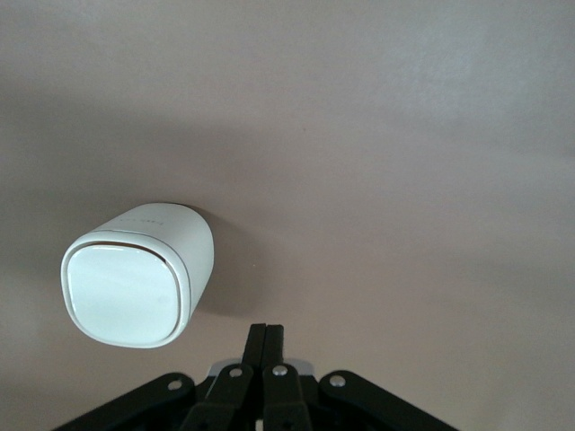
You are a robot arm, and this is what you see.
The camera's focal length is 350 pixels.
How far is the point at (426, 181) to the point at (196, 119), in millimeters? approx 291 millimeters
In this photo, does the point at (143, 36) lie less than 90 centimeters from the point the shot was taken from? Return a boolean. true
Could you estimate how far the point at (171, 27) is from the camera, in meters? That's 0.385 meters.
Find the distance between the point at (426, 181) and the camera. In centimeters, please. Its depth is about 42.7 centimeters.
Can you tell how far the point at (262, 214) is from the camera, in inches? It's 17.8 inches away.
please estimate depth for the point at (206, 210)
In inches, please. Somewhere near 17.9 inches.
